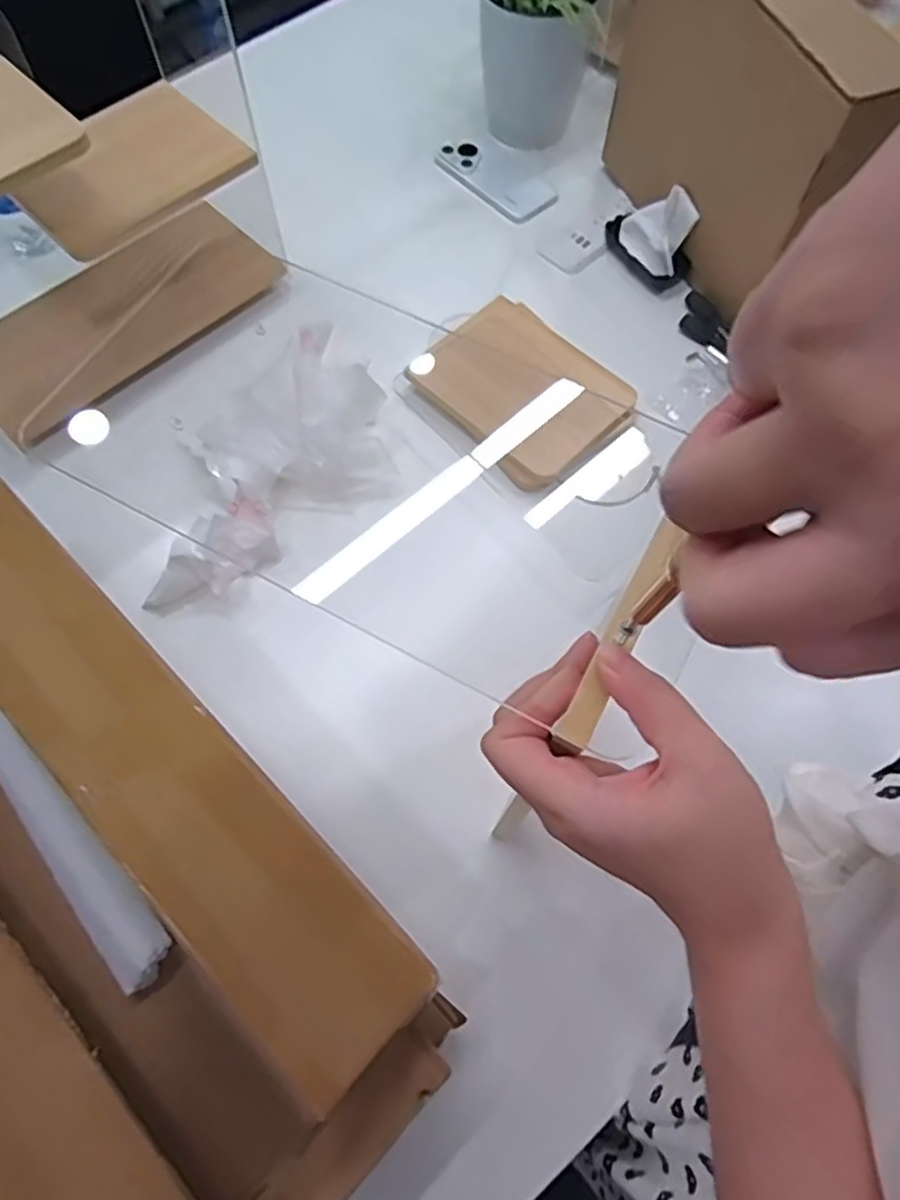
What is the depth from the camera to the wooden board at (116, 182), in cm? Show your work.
Edge pixels: (37, 224), (212, 118)
Actual span across the view: about 18.6 cm
Apparent span = sqrt((212 - 37)^2 + (224 - 118)^2) = 205 px
Focal length: about 710 px
Depth = focal length * actual span / apparent span = 710 * 18.6 / 205 = 64.4 cm
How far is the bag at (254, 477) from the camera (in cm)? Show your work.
Edge pixels: (142, 607), (384, 396)
Actual span across the view: about 29.4 cm
Apparent span = sqrt((384 - 142)^2 + (607 - 396)^2) = 321 px
Depth = focal length * actual span / apparent span = 710 * 29.4 / 321 = 65.0 cm
